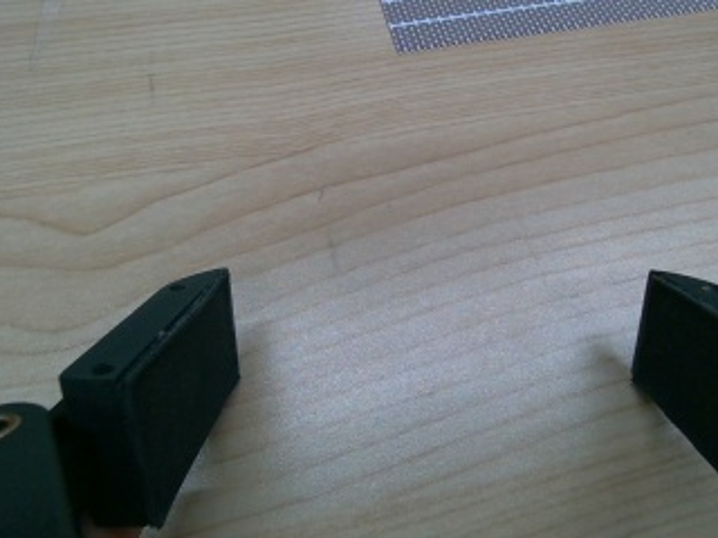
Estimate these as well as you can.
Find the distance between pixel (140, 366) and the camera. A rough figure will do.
about 6 centimeters
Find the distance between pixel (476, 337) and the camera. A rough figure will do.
about 10 centimeters
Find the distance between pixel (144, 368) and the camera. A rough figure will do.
about 6 centimeters
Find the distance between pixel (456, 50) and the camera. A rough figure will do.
about 14 centimeters
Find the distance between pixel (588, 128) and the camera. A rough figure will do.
about 13 centimeters
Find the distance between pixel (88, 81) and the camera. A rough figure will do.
about 15 centimeters
